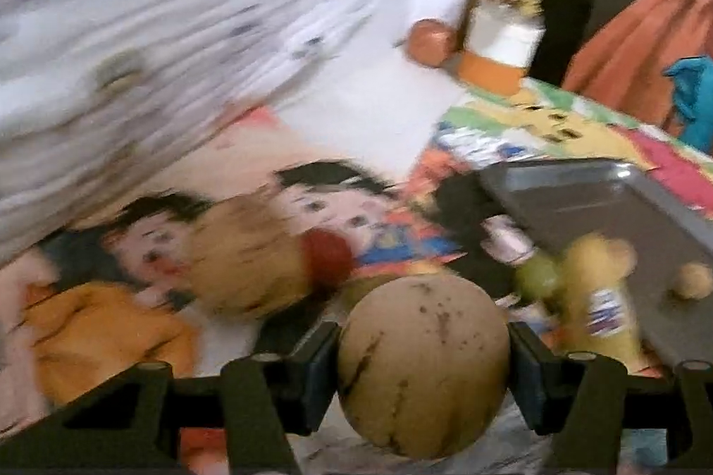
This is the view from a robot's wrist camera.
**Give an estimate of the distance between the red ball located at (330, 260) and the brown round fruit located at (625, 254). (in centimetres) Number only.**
19.6

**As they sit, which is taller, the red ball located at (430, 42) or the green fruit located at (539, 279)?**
red ball

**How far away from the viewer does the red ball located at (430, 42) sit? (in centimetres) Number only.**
62.2

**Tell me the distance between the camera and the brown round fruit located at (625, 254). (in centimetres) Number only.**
32.6

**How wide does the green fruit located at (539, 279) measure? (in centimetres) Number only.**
2.8

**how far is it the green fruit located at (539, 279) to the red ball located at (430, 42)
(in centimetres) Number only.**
41.8

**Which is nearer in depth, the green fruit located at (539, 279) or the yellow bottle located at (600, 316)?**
yellow bottle

